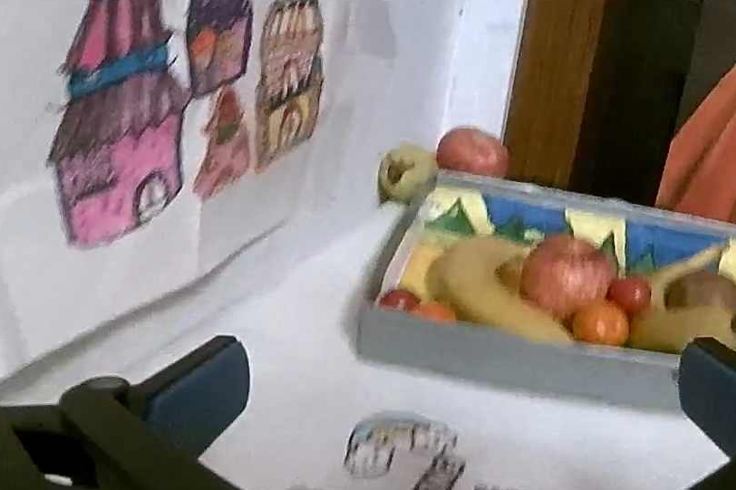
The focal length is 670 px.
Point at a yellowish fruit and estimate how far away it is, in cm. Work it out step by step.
Position in the image: (406, 173)
Edge pixels: (378, 170), (435, 178)
Apparent size = √((435 - 378)² + (178 - 170)²) = 58 px
Actual size ≈ 5.1 cm
Distance = focal length · actual size / apparent size = 670 · 5.1 / 58 = 58.9 cm
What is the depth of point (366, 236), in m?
0.525
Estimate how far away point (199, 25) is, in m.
0.299
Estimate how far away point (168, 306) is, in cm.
33.7
